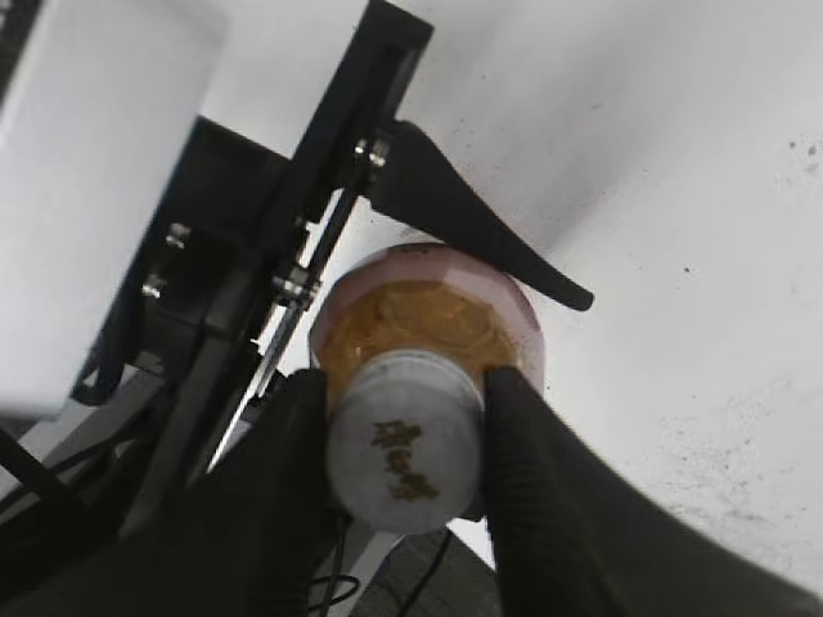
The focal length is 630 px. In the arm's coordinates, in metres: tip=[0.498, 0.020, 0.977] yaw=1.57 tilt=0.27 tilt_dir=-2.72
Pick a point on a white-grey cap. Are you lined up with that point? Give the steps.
White-grey cap: at (405, 444)
Going straight down, the gripper lands at: (408, 416)
Offset right in the image ≈ 0.001 m
Offset up in the image ≈ 0.000 m
Image right, in the arm's axes = (cos(yaw), sin(yaw)) = (cos(1.57), sin(1.57)) = (0.001, 1.000)
Image up, in the arm's axes = (-sin(yaw), cos(yaw)) = (-1.000, 0.001)
Move = offset right × image right + offset up × image up = 0.001 × (0.001, 1.000) + 0.000 × (-1.000, 0.001) = (0.000, 0.001) m
New position = tip + move = (0.498, 0.020) + (0.000, 0.001) = (0.498, 0.021) m
Distance to move = √(0.000² + 0.001²) = 0.001 m
Lined up (within 0.02 m)? 0.001 < 0.02, so yes
